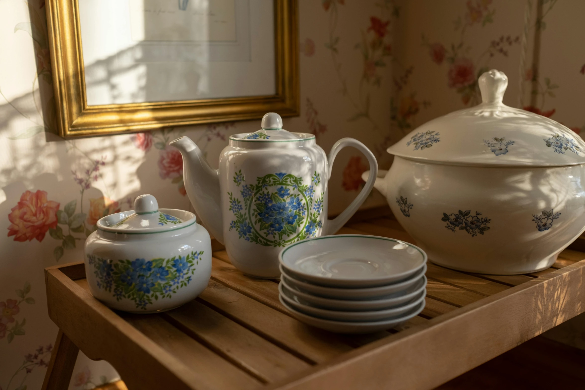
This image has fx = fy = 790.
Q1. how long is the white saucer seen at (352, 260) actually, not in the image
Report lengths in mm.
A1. 146

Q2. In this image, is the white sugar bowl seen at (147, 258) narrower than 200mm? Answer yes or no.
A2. yes

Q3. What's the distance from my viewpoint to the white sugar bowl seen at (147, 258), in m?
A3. 0.73

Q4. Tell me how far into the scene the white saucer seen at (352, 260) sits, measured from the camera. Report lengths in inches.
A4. 31

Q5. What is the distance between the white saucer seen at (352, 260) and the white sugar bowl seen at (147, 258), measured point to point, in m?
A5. 0.20

